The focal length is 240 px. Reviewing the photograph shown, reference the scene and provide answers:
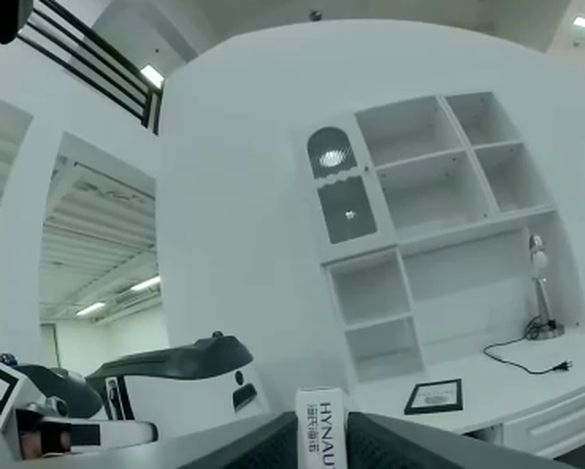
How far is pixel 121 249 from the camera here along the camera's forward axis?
3.197 meters

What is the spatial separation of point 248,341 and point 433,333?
0.937m

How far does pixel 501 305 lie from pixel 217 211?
5.283 feet

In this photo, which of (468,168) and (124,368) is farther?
(468,168)

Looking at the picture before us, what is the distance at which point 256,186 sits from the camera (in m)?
1.440

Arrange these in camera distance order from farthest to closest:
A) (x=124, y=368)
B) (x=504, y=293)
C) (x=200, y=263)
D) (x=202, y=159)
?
(x=202, y=159) → (x=200, y=263) → (x=504, y=293) → (x=124, y=368)

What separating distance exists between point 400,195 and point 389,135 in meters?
0.329

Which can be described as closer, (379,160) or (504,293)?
(504,293)

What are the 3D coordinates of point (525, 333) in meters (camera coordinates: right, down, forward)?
(0.997, 0.366, 0.678)

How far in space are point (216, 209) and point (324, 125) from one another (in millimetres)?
815

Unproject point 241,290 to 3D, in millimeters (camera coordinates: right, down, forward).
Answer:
(-283, 300, 1284)

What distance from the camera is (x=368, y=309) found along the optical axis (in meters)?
0.995

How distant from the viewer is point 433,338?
2.820 feet

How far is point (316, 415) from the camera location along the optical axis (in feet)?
0.280

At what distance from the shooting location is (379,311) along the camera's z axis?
38.39 inches

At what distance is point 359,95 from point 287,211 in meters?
0.824

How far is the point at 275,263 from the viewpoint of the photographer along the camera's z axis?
1252 mm

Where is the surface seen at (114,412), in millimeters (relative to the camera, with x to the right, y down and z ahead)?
(-618, 537, 562)

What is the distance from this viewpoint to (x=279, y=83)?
5.380ft

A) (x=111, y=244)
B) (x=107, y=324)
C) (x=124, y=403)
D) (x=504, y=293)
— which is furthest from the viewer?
(x=107, y=324)

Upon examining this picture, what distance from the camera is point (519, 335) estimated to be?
71.4cm

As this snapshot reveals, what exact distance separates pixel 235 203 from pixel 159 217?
699 millimetres

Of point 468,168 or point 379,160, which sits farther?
point 379,160
